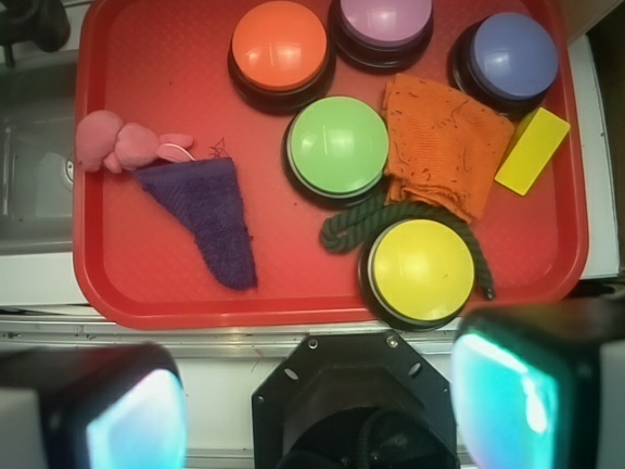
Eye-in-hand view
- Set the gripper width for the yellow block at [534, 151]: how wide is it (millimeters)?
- 37 millimeters.
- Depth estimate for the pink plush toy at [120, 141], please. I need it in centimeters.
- 26 centimeters.
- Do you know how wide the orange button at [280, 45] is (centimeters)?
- 7 centimeters.
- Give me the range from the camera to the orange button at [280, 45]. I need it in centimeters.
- 26 centimeters.
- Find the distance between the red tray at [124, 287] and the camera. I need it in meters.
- 0.29 meters.
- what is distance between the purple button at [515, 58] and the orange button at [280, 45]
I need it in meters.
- 0.19 meters.
